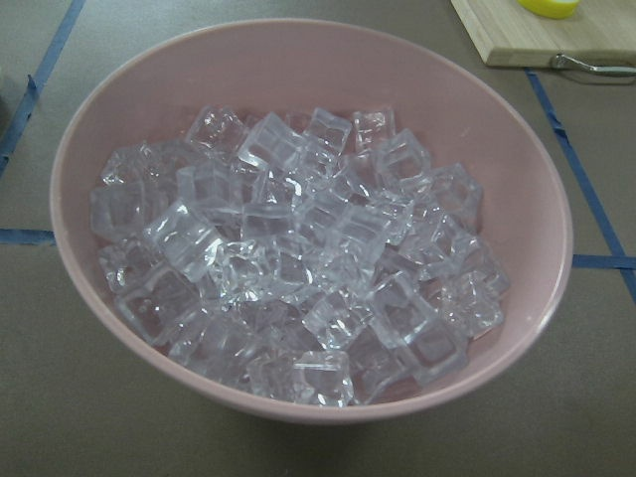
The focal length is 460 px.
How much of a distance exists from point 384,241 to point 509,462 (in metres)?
0.123

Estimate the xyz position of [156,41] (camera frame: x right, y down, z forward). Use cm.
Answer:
(-13.1, -16.2, 37.4)

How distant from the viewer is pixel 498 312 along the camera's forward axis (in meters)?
0.190

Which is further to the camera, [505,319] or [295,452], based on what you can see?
[295,452]

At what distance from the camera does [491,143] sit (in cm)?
22.9

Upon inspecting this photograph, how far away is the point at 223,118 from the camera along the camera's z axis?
0.243 m

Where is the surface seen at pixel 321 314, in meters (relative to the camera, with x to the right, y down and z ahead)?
(0.001, 0.029, 0.184)

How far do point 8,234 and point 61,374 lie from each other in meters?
0.093

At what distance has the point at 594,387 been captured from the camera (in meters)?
0.249

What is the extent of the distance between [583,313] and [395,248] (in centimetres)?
14.7

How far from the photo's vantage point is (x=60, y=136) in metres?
0.303

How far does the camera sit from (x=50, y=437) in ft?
0.665

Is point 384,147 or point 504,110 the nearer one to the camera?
point 504,110

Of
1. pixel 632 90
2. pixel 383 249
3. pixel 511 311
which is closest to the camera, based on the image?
pixel 511 311

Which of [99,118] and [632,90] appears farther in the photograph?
[632,90]

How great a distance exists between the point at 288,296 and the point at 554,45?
38.0 centimetres

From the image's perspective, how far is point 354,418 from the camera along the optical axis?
13.5 centimetres

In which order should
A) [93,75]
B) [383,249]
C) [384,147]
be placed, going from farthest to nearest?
[93,75], [384,147], [383,249]

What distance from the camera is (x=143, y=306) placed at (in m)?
0.168

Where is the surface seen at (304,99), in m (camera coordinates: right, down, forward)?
(-0.008, -0.080, 0.261)

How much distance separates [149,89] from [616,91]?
409 mm

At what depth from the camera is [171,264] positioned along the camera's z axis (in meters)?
0.182

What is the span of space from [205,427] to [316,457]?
5.3cm
